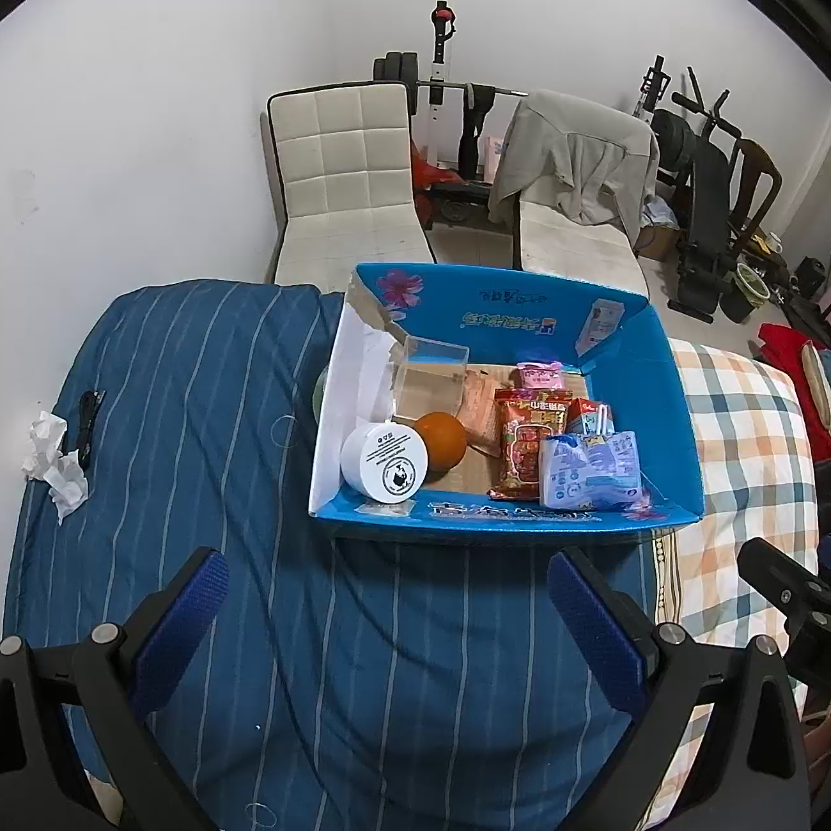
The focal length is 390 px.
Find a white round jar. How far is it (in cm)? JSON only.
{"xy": [385, 464], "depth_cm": 32.2}
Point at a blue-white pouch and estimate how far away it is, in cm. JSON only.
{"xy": [590, 470], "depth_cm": 30.2}
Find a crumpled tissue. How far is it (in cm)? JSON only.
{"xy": [54, 464], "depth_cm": 34.4}
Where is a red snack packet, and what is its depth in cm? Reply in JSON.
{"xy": [526, 442], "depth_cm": 37.3}
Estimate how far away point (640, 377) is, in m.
0.35
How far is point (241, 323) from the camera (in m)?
0.47
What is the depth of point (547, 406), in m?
0.37
